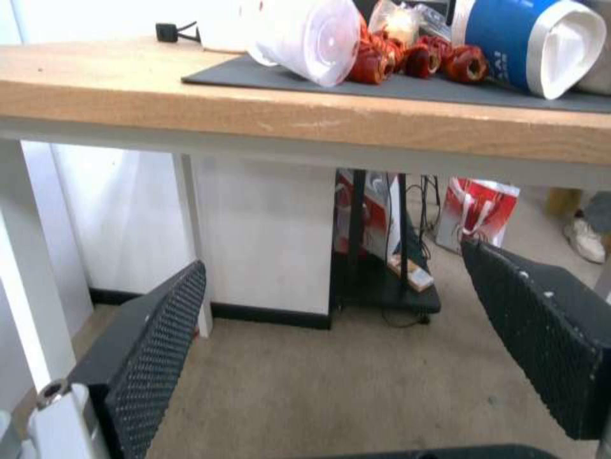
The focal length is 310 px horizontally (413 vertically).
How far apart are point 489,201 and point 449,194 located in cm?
17.9

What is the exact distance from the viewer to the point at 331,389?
94.3 centimetres

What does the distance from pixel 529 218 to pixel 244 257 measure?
5.957ft

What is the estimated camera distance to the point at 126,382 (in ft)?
0.230

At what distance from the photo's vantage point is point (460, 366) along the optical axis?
1.030 metres

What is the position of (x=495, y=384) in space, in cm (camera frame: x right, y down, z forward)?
(60.2, 35.7, 98.5)

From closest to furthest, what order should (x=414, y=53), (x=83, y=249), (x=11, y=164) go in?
(x=414, y=53) < (x=11, y=164) < (x=83, y=249)

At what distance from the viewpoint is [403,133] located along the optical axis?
0.219 metres

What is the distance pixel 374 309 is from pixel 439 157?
102.9 centimetres

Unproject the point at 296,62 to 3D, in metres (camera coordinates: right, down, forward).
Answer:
(-0.009, -0.108, 0.256)

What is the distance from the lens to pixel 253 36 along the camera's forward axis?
0.309 metres

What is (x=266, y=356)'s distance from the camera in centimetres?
102.2

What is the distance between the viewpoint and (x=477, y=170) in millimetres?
236

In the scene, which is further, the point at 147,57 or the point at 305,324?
the point at 305,324

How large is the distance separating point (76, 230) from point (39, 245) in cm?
75.6

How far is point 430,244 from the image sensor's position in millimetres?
1607

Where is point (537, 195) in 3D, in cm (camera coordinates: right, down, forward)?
(162.7, -21.6, 217.2)

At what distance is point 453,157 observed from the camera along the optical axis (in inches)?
9.12

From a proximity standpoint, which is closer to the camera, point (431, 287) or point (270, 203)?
point (270, 203)

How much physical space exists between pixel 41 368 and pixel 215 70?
42.5cm

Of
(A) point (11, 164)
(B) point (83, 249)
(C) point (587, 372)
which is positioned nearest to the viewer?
(C) point (587, 372)

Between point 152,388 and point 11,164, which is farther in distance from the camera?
point 11,164

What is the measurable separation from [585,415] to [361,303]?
1103 mm
